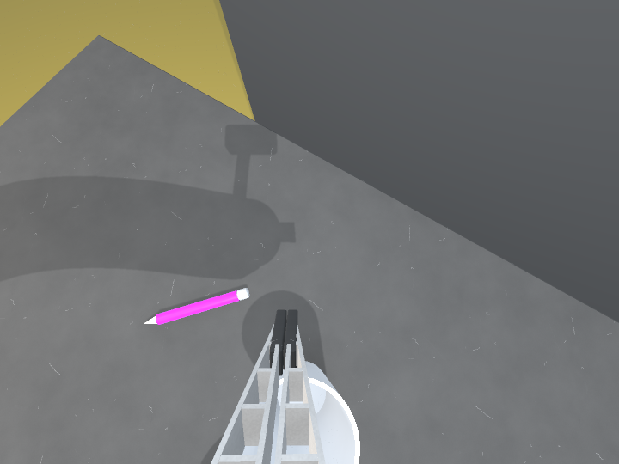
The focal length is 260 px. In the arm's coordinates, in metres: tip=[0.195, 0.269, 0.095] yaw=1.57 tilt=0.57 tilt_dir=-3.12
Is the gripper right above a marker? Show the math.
Marker: pixel (199, 307)
Where the gripper would land: (298, 310)
Offset right in the image ~ -0.107 m
Offset up in the image ~ 0.004 m
Image right, in the arm's axes = (cos(yaw), sin(yaw)) = (cos(1.57), sin(1.57)) = (0.001, 1.000)
Image up, in the arm's axes = (-sin(yaw), cos(yaw)) = (-1.000, 0.001)
Move = offset right * image right + offset up * image up = -0.107 * (0.001, 1.000) + 0.004 * (-1.000, 0.001) = (-0.004, -0.107) m
Target = tip + move = (0.195, 0.269) + (-0.004, -0.107) = (0.191, 0.162) m
Distance to move = sqrt((-0.004)**2 + (-0.107)**2) = 0.107 m
Lined up (within 0.02 m)? 0.107 >= 0.02, so no
